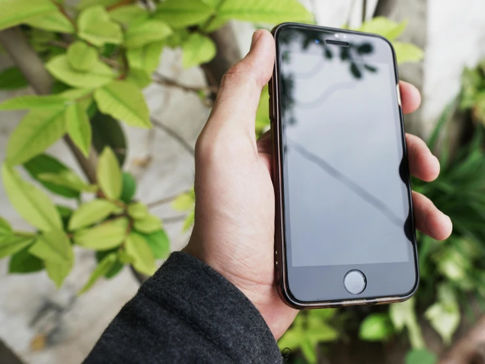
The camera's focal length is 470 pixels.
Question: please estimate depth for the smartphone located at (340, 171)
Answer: Somewhere near 250 mm.

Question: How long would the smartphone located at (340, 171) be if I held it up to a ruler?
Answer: Best guess, 145 mm.

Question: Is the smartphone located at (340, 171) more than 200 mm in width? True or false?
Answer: False.

